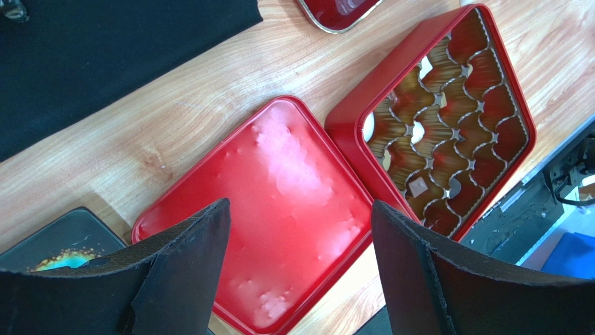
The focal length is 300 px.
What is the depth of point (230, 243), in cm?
27.6
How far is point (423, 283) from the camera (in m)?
0.09
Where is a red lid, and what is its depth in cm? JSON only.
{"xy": [275, 168], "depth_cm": 28.1}
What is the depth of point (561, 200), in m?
0.47
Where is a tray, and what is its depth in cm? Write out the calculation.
Location: (439, 157)
Endpoints: (373, 196), (510, 62)
Size in the image = √((510 − 373)² + (196 − 62)²) = 192 px
Actual size ≈ 19.5 cm
Depth = focal length × actual size / size in the image = 300 × 19.5 / 192 = 30.5 cm
